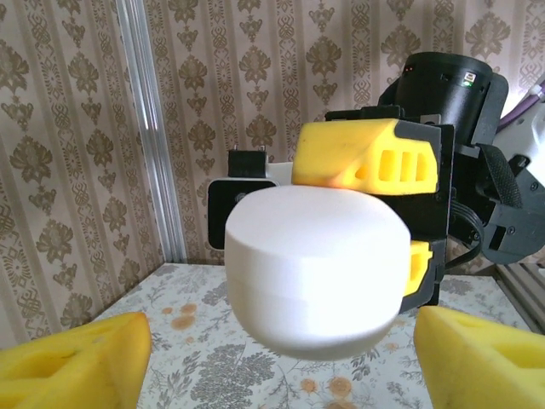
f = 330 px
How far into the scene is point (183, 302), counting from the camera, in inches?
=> 24.7
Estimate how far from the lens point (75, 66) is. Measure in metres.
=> 0.584
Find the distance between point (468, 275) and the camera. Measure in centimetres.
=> 68.0
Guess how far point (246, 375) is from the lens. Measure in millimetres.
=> 437
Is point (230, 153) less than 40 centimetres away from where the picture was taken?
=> yes
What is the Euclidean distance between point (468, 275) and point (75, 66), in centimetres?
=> 85.7
